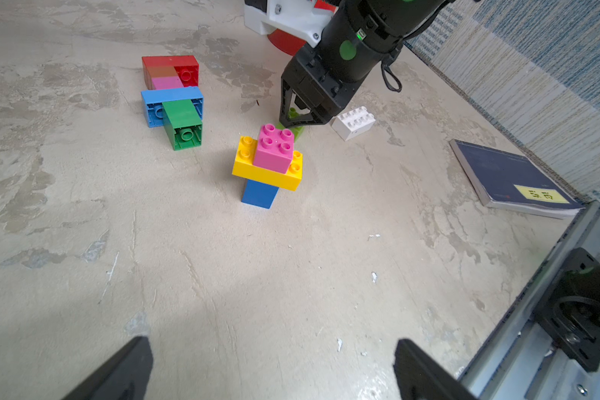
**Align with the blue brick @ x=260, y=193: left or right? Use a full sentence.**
To reach the blue brick @ x=260, y=193, the hand has to go left.

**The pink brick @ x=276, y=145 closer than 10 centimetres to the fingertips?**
no

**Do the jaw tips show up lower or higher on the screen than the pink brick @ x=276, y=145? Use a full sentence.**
The jaw tips are lower in the shot.

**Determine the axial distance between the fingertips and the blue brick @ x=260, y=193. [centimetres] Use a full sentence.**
Measured along the approach axis, the fingertips are short of the blue brick @ x=260, y=193 by 17.0 centimetres.

